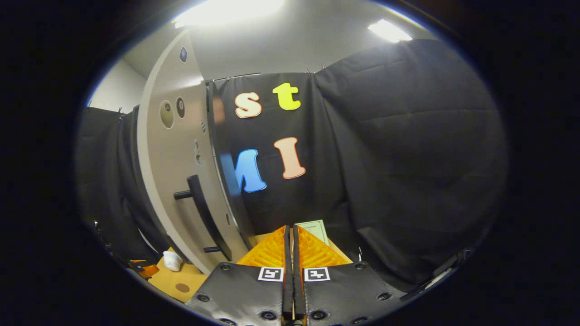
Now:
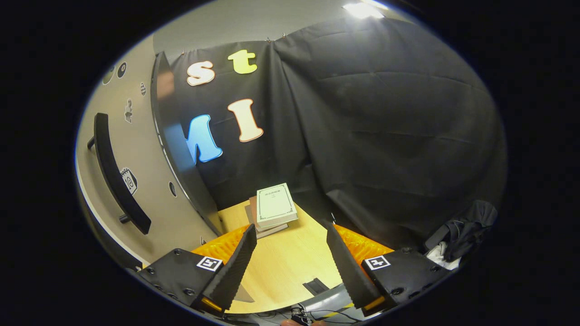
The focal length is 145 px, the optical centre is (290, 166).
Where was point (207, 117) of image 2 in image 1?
[255, 151]
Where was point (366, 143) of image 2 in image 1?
[399, 185]
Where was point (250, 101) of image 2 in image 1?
[294, 140]
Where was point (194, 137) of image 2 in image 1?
[241, 169]
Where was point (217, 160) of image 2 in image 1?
[261, 193]
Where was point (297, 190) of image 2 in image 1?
[331, 225]
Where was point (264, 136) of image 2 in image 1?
[306, 175]
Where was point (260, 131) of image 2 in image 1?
[302, 170]
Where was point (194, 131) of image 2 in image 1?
[241, 163]
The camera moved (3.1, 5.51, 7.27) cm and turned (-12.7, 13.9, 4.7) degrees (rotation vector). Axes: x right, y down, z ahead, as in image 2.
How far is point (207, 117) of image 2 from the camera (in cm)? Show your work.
Same point in image 1: (255, 151)
Lens distortion: too large to triangulate
Estimated depth ≈ 68.0 cm
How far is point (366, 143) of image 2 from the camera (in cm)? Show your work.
Same point in image 1: (399, 185)
Lens distortion: too large to triangulate
Estimated depth ≈ 68.7 cm
